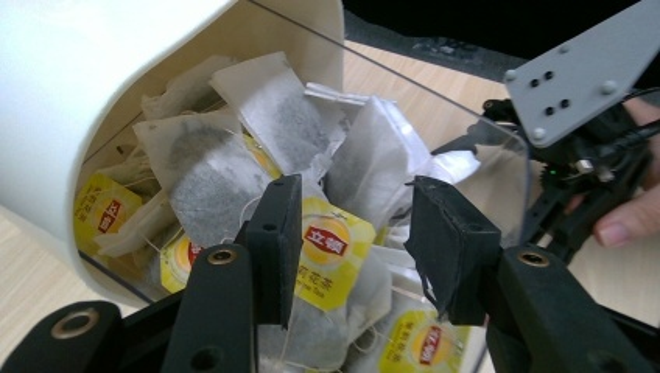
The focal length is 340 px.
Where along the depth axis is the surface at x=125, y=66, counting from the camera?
7.0 cm

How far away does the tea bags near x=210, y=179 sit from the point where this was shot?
12.2 cm

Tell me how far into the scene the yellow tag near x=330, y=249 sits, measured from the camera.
11.1 cm

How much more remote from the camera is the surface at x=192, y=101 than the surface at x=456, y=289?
6.9 cm

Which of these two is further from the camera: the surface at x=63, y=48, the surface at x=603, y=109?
the surface at x=603, y=109

